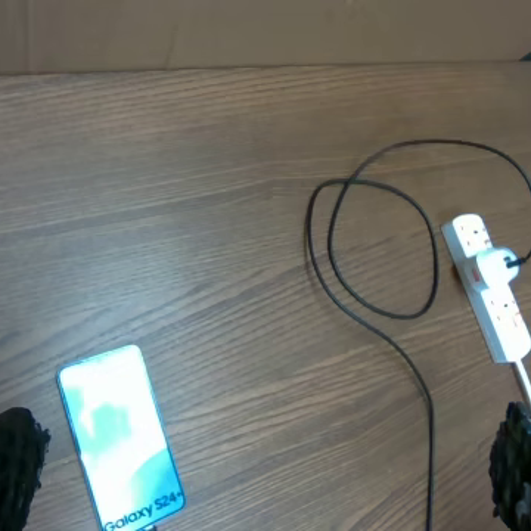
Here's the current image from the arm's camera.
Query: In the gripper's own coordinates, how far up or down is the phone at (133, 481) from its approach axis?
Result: I'd say 11.5 inches down.
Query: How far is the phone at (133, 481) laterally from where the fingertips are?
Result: Looks like 5.0 inches left.
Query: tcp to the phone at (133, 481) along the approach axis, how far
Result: Close to 9.0 inches.
